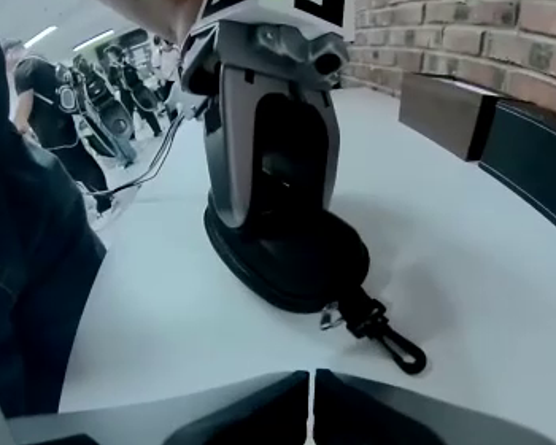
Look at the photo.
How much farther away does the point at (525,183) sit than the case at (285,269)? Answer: Approx. 2.2 in.
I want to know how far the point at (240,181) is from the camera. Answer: Approx. 5.4 in.
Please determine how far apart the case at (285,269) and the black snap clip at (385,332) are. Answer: Approx. 2.8 in.
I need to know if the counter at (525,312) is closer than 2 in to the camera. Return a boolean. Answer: False
